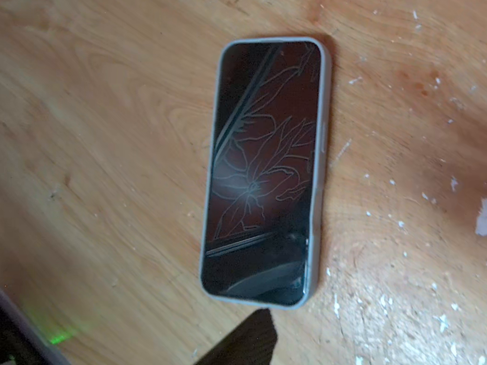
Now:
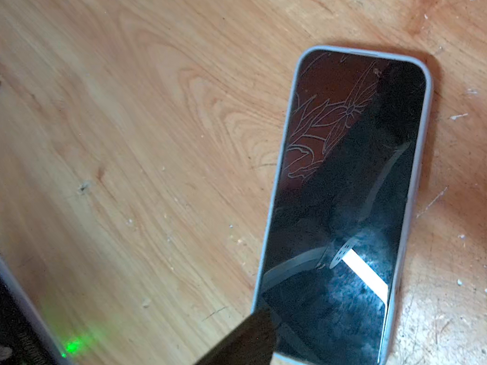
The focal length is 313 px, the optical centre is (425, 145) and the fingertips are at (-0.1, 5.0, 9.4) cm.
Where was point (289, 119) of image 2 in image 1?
[217, 105]
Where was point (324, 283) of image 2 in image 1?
[259, 236]
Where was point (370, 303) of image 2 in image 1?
[297, 244]
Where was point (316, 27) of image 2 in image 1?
[236, 28]
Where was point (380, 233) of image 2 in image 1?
[299, 185]
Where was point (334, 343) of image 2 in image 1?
[269, 281]
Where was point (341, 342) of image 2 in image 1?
[275, 279]
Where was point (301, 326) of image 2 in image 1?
[243, 274]
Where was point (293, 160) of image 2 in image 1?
[223, 138]
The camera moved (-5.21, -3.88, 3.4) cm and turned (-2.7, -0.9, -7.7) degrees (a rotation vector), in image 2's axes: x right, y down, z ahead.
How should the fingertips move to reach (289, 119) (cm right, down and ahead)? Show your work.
Same point in image 1: (217, 105)
Lens distortion: small
Without the rotation = (217, 105) rotated by (2.7, 0.9, 7.7) degrees = (230, 63)
Disparity in x = 230 − 289 = -59 px
Pixels from centre = 230 − 425 = -195 px
Depth = (focal length × move right − pixels from centre × move ahead) / disparity = (313 × (-5.21) − (-195) × 3.4) / (-59) = (-1630.73 − (-663)) / (-59) = -967.73 / (-59) = 16.4 cm
Right of the camera = (x − centre x) × depth / focal length = (289 − 425) × 16.4 / 313 = -7.1 cm
Down from the camera = (y − centre y) × depth / focal length = (119 − 145) × 16.4 / 313 = -1.4 cm
From the fingertips = (right, down, depth) − fingertips = (-7.1, -1.4, 16.4) − (-0.1, 5.0, 9.4) = (-7.0, -6.4, 7.0) cm
Would the fingertips close on that exact spot? no
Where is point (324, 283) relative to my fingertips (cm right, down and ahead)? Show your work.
Same point in image 1: (259, 236)
Lens distortion: small
Without the rotation = (259, 236) rotated by (2.7, 0.9, 7.7) degrees = (257, 197)
Disparity in y = 197 − 283 = -86 px
Pixels from centre = 197 − 145 = 52 px
Depth = (focal length × move down − pixels from centre × move ahead) / disparity = (313 × (-3.88) − 52 × 3.4) / (-86) = (-1214.44 − 176.8) / (-86) = -1391.24 / (-86) = 16.2 cm
Right of the camera ≈ -5.2 cm
Down from the camera ≈ 6.7 cm
From the fingertips = (right, down, depth) − fingertips = (-5.2, 6.7, 16.2) − (-0.1, 5.0, 9.4) = (-5.1, 1.7, 6.8) cm
Would the fingertips close on that exact spot? no
